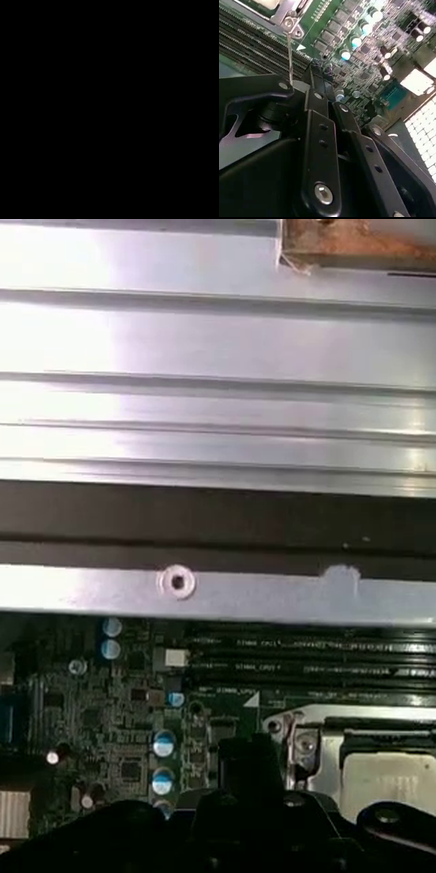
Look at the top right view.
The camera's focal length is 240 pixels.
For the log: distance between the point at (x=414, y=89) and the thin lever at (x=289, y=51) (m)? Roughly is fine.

0.11

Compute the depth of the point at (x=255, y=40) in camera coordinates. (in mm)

197

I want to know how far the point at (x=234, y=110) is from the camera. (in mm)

86

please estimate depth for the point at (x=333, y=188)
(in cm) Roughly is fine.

7

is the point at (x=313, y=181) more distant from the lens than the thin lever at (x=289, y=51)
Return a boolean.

False

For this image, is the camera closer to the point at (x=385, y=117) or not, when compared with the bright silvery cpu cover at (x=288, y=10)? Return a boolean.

False

